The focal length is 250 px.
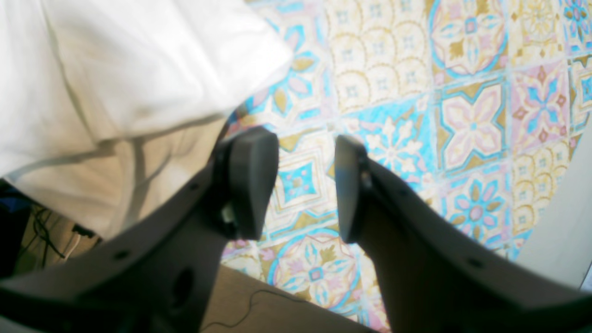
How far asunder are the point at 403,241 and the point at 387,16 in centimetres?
20.2

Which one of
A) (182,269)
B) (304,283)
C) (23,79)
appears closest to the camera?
(182,269)

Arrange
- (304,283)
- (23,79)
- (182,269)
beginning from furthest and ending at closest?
(304,283) > (23,79) > (182,269)

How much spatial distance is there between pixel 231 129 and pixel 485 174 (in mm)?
253

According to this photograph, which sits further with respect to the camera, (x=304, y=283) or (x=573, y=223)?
(x=573, y=223)

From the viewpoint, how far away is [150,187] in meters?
0.18

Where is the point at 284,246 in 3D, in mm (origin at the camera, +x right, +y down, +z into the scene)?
(-10, 68, 218)

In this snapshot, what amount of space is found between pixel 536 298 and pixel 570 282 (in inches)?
17.71

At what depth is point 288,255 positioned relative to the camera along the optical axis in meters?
0.22

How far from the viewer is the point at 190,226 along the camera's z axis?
0.236 ft

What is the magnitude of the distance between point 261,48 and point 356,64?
7.8cm

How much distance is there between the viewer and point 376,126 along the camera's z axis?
0.721 ft

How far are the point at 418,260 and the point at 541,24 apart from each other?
321mm

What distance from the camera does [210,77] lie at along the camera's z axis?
0.18 metres

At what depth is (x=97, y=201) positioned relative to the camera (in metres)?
0.18

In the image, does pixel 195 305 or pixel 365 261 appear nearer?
pixel 195 305

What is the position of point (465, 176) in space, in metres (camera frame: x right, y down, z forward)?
(0.168, 0.009, 0.251)

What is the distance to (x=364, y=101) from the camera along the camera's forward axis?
0.700ft

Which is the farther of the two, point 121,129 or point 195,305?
point 121,129

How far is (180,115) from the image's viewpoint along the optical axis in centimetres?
18.1

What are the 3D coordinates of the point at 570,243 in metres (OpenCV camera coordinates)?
(0.346, 0.096, 0.313)

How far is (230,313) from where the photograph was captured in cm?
21.5

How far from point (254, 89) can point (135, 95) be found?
0.264 ft
